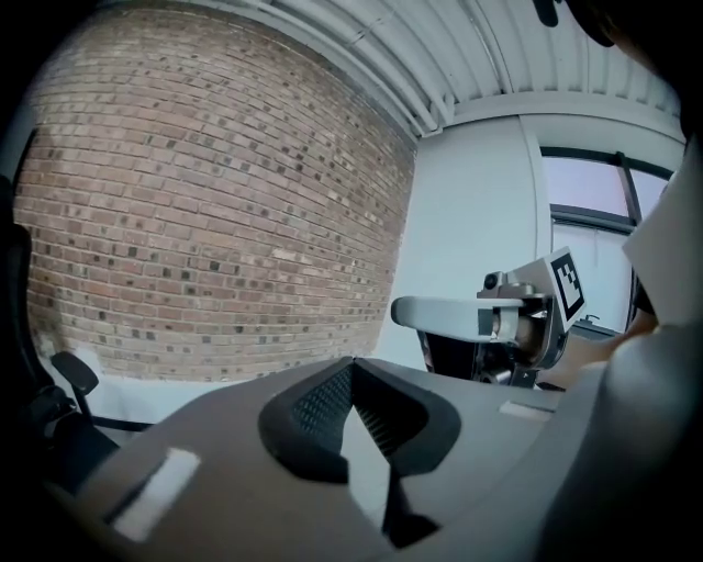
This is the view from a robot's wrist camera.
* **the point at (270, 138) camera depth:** 63.7 cm.
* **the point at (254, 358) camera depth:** 78.8 cm.
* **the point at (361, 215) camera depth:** 111.0 cm.
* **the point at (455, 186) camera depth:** 119.5 cm.
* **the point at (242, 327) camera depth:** 73.1 cm.
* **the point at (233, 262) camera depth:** 66.5 cm.
